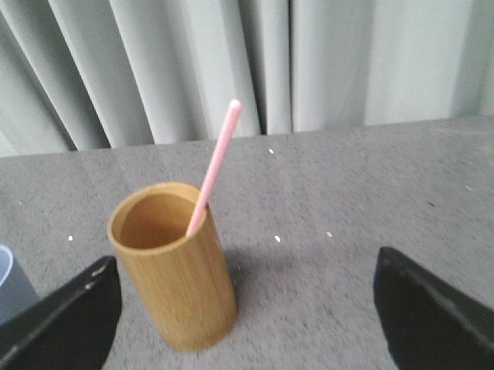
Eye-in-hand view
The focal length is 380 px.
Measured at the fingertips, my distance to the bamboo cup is 169 mm.
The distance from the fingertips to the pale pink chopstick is 162 mm.
